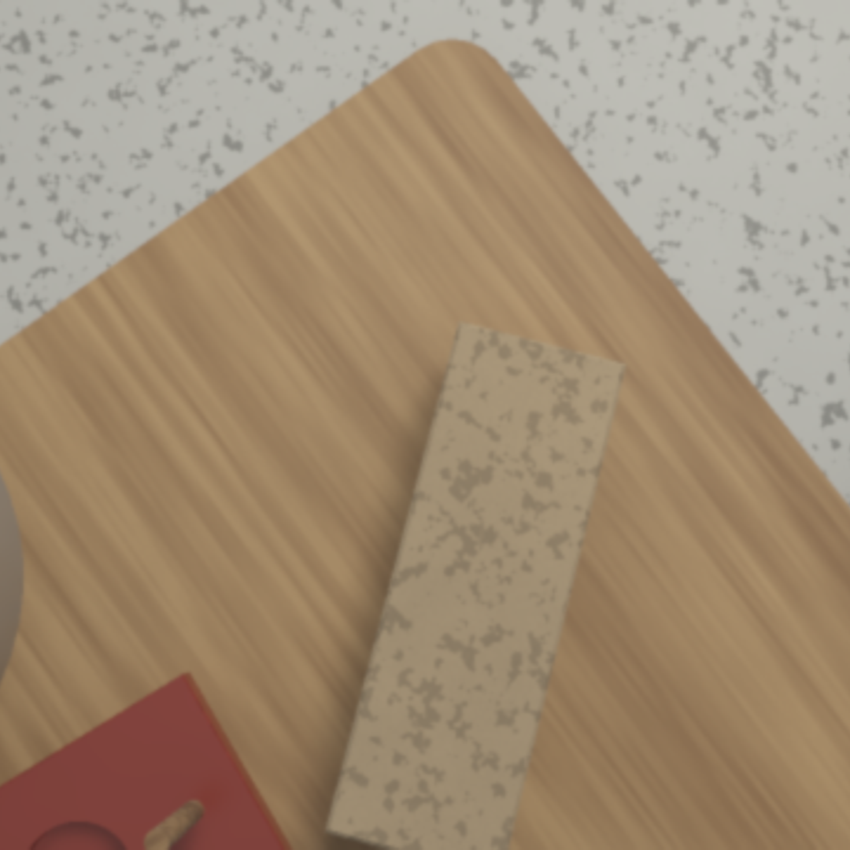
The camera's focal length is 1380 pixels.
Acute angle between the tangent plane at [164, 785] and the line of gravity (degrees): 90
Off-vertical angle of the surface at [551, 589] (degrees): 90
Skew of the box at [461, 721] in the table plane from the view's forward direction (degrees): 11
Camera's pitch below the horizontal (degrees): 82
